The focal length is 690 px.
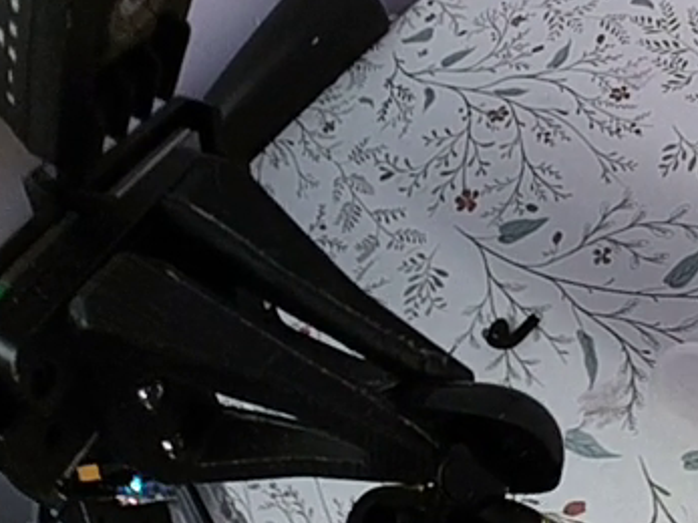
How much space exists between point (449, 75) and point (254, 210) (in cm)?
41.5

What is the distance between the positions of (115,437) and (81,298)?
0.048 metres

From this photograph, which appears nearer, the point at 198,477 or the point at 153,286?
the point at 153,286

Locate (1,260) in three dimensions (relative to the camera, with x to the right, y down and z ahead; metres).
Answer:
(-0.076, 0.000, 0.138)

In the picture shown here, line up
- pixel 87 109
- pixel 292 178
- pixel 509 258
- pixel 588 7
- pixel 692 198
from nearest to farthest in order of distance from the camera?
pixel 87 109 → pixel 692 198 → pixel 509 258 → pixel 588 7 → pixel 292 178

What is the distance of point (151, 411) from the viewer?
0.143 metres

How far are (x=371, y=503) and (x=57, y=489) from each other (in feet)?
0.258

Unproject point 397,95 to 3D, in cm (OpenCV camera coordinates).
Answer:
(3.8, -13.7, 55.5)

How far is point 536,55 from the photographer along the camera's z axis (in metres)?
0.489

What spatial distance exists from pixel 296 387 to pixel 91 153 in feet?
0.190

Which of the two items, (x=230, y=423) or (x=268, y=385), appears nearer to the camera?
(x=268, y=385)

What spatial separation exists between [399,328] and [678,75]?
0.355 meters

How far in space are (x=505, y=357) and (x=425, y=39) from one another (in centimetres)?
32.5

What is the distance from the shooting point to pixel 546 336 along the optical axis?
1.189 ft

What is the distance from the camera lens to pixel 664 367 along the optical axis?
0.962 feet

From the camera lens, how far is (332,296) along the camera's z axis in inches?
5.69

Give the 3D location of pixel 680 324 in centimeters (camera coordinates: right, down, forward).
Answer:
(16.8, 3.3, 31.9)

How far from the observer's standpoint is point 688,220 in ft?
1.139

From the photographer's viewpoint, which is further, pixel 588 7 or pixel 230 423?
pixel 588 7

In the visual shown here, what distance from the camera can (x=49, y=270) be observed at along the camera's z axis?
13.3 centimetres

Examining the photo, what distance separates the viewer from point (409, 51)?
58.1 cm

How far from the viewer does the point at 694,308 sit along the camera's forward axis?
1.049ft

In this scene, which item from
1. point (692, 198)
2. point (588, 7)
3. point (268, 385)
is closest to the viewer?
point (268, 385)
